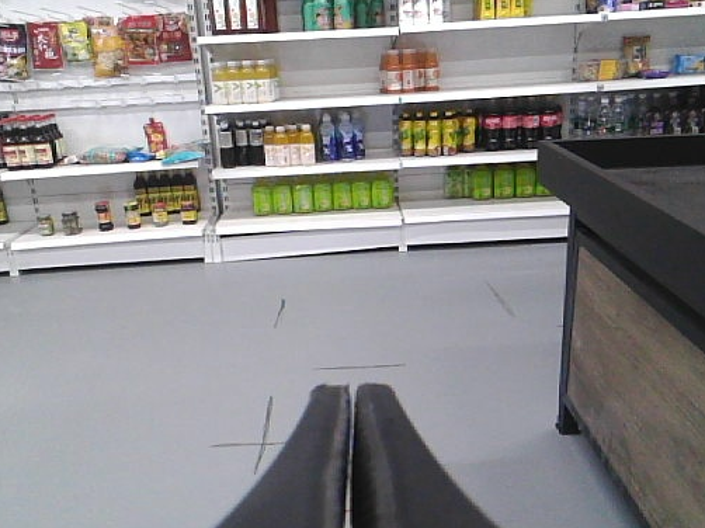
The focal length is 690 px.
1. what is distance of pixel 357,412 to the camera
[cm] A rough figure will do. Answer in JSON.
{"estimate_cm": 11}
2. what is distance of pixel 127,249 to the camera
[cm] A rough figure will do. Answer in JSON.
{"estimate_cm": 319}
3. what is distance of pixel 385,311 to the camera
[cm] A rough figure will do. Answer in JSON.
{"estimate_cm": 257}
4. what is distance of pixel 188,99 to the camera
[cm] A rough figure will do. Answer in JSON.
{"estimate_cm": 336}
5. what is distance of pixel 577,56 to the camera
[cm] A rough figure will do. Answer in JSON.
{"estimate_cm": 334}
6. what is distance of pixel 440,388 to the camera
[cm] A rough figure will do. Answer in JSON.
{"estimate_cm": 201}
